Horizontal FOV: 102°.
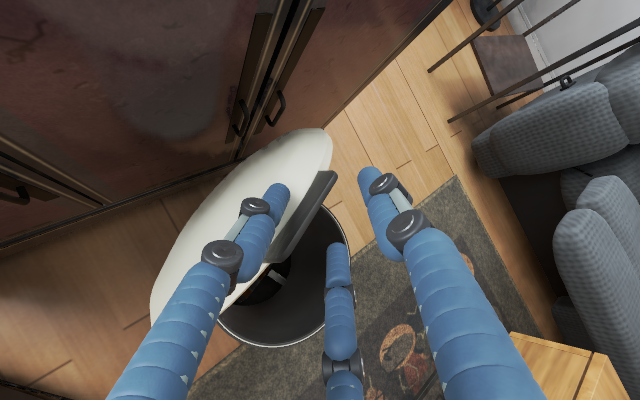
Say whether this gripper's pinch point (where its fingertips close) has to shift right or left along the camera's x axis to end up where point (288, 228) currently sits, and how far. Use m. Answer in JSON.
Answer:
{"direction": "left", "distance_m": 0.025}

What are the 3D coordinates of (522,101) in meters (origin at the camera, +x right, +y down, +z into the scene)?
(1.178, -0.573, 1.515)

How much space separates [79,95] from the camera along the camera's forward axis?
0.226m

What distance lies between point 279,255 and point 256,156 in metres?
0.135

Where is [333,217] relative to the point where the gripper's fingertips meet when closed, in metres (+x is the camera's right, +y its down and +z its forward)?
(0.019, 0.020, 0.301)

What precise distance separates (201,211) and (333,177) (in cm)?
14.4

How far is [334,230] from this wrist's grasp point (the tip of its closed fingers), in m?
0.325

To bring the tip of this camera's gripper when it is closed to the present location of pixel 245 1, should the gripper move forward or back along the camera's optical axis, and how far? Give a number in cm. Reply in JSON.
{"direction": "forward", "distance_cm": 4.7}

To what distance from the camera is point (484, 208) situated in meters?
1.195

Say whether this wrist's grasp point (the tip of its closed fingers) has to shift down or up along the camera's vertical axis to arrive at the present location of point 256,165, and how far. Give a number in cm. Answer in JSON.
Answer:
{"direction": "up", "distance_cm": 4.2}

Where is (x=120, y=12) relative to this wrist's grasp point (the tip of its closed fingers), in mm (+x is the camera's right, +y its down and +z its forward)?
(-139, -137, 8)

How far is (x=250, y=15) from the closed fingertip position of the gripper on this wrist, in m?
0.198

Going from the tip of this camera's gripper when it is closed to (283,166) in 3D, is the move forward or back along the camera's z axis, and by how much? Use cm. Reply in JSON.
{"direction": "forward", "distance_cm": 3.4}

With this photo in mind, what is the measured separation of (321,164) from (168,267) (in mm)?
158

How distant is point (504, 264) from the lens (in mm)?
1174

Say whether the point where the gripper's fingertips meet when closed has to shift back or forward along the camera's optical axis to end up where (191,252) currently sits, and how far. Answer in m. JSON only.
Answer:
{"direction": "forward", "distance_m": 0.033}

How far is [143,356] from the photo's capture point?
0.061 metres

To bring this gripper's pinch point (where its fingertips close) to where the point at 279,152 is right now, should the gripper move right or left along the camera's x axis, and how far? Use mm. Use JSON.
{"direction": "left", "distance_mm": 40}

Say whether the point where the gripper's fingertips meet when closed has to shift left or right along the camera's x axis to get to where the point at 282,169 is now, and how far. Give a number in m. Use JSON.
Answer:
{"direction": "left", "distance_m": 0.034}

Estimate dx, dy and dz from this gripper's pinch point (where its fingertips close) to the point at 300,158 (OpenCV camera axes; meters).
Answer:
(-0.020, -0.044, 0.037)
